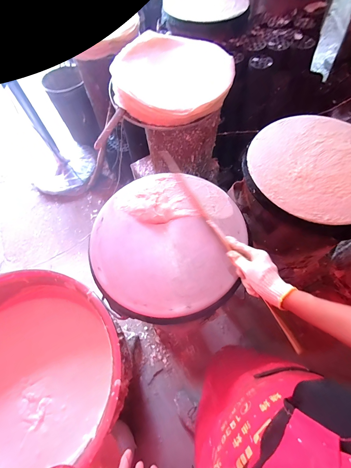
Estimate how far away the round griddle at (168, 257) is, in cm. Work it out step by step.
Edges: (89, 241), (248, 241)
Real size ≈ 38.0 cm
Apparent size = 248 − 89 = 159 px
Focal length ≈ 240 px
Depth = focal length × real size ÷ apparent size = 240 × 38.0 ÷ 159 = 57.4 cm
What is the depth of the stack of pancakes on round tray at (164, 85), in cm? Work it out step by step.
Edges: (110, 79), (234, 78)
Real size ≈ 40.5 cm
Apparent size = √((234 − 110)² + (79 − 78)²) = 124 px
Depth = focal length × real size ÷ apparent size = 240 × 40.5 ÷ 124 = 78.4 cm
